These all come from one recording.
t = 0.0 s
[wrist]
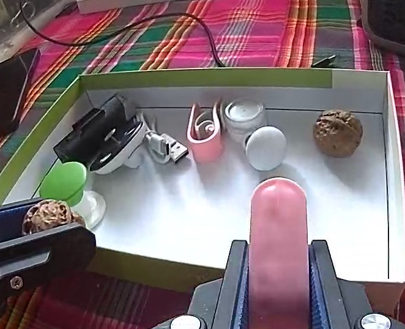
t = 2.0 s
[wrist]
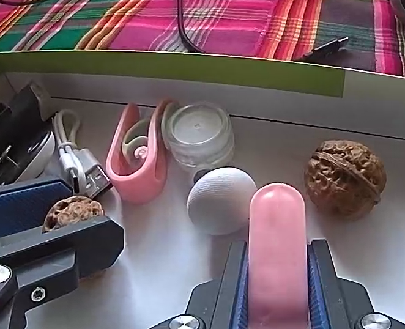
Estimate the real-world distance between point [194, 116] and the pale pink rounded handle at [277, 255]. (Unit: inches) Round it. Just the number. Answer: 3
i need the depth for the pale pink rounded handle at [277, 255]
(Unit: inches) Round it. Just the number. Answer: 4
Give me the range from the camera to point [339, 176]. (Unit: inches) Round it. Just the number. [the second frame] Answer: 5
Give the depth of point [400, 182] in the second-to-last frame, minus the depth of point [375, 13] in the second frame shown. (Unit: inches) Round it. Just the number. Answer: -2
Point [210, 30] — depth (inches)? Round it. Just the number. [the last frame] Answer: 9
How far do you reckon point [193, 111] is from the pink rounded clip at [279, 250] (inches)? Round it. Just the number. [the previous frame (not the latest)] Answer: 6
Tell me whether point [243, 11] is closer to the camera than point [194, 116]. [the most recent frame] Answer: No.
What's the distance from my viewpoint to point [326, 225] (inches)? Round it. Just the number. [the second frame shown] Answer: 5
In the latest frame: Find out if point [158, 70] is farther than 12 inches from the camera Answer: No.
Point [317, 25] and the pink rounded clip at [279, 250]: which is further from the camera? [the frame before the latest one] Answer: point [317, 25]
